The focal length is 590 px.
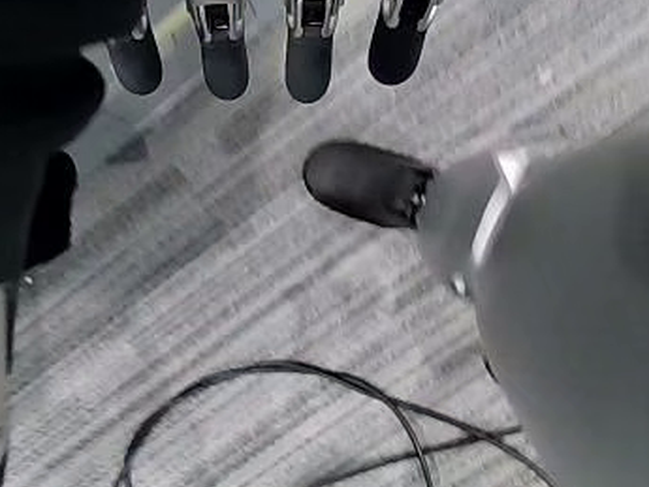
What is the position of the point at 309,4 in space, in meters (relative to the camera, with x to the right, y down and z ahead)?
(-0.004, -0.061, 0.153)

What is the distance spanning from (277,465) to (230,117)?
31.4 cm

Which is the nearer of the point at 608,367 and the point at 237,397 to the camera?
the point at 608,367

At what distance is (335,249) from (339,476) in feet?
0.655

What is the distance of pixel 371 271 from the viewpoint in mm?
525

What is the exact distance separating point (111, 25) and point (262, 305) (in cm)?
47.2

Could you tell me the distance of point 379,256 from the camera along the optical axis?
52.4cm

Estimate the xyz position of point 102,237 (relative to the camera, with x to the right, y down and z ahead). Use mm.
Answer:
(-206, -6, 532)

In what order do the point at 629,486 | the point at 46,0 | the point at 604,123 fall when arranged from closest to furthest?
the point at 46,0 < the point at 629,486 < the point at 604,123

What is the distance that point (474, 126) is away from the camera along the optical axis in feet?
1.697

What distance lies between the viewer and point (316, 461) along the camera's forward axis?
531mm

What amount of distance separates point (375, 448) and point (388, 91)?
0.310 meters

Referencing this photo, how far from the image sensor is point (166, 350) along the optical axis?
1.748 feet

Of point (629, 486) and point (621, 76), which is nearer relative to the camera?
point (629, 486)

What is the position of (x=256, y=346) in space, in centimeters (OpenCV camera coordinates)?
(-6.2, 9.2, 53.0)

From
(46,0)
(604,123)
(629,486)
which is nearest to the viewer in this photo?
(46,0)

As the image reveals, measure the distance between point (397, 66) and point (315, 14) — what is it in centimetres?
2.6

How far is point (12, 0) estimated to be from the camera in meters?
0.052

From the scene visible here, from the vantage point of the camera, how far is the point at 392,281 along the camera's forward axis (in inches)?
20.65

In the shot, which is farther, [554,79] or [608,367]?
[554,79]

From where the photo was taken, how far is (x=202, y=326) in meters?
0.531

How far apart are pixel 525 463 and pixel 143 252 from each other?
37.6 centimetres

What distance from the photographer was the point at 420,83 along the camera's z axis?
1.706ft
